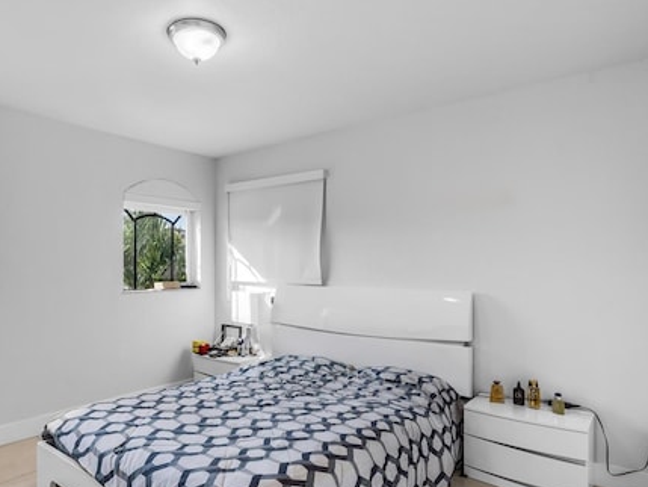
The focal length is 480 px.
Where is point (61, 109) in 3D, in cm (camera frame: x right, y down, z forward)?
(-193, -98, 332)

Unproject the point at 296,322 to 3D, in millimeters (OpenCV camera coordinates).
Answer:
(-247, 693, 4129)

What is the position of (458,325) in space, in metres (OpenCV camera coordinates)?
(0.90, 0.57, 3.37)

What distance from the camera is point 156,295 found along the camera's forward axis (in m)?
4.32

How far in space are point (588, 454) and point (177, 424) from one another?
217 centimetres

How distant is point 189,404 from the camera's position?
2.68 meters

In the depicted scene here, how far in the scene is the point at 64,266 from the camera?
357cm

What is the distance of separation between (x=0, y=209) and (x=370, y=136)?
9.38ft

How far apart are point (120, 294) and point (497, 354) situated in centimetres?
302

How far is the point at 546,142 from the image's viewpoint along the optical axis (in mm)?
3231

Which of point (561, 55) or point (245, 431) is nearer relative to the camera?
point (245, 431)

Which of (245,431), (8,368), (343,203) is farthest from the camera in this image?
(343,203)

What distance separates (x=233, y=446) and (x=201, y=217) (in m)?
3.10

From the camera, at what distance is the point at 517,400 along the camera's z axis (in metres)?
3.10

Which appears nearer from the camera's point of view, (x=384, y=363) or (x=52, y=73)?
(x=52, y=73)

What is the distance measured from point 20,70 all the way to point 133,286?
214 cm

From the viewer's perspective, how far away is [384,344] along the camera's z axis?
3.61 meters

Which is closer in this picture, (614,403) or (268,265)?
(614,403)

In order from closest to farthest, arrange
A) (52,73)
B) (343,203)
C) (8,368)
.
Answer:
(52,73) < (8,368) < (343,203)

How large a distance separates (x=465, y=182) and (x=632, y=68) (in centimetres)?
107

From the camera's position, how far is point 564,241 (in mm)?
3153

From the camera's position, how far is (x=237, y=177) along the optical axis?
479 cm

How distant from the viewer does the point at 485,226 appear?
11.2 feet
